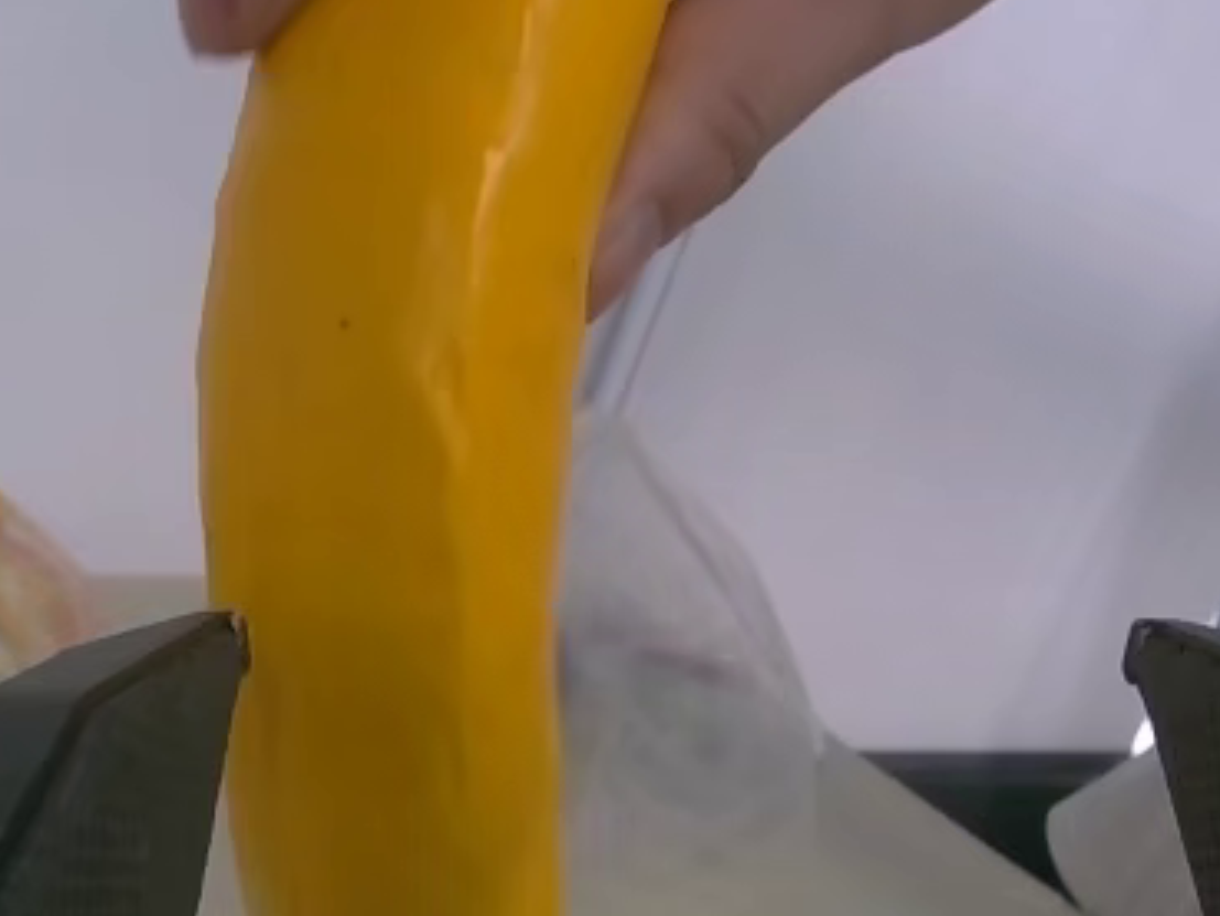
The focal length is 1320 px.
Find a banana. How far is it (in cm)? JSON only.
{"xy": [398, 514], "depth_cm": 9.8}
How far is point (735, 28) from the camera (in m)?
0.133
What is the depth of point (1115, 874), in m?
0.721
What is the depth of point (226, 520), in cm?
10.8
